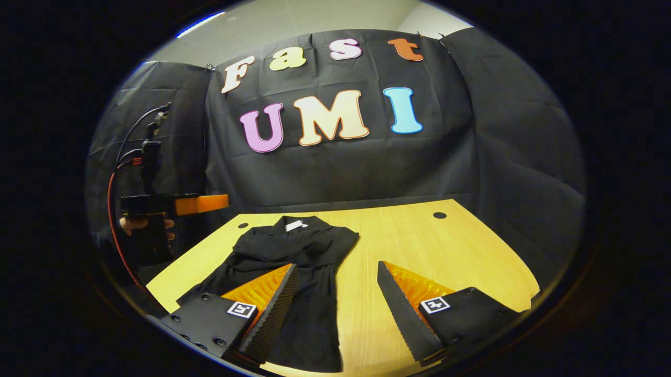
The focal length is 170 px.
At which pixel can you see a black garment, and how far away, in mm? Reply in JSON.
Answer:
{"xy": [313, 293], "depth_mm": 321}

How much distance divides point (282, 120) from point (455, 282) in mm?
1064

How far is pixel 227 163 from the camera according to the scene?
961 mm

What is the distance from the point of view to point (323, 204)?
0.97 m

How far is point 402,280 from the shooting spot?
4.22 inches

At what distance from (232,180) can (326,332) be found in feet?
3.63

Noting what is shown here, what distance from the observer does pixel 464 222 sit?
457 mm

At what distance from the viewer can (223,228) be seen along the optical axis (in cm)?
70.8

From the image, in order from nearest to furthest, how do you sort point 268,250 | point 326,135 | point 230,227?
1. point 268,250
2. point 230,227
3. point 326,135

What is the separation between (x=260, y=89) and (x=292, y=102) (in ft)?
0.86

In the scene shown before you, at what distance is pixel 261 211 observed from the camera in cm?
105.0

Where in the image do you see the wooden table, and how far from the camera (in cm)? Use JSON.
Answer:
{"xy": [435, 251], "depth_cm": 37.1}

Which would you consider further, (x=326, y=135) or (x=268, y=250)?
(x=326, y=135)

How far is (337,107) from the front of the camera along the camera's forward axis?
0.76 meters

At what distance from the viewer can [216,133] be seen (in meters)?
0.86

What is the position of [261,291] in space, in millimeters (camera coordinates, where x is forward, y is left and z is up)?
(95, 47, -66)

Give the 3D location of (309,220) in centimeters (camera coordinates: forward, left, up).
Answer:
(69.5, 8.9, -7.1)

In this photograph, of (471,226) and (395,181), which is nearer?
(471,226)

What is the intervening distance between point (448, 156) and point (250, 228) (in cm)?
104.8

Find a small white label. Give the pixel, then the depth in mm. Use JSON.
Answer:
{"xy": [294, 226], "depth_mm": 677}
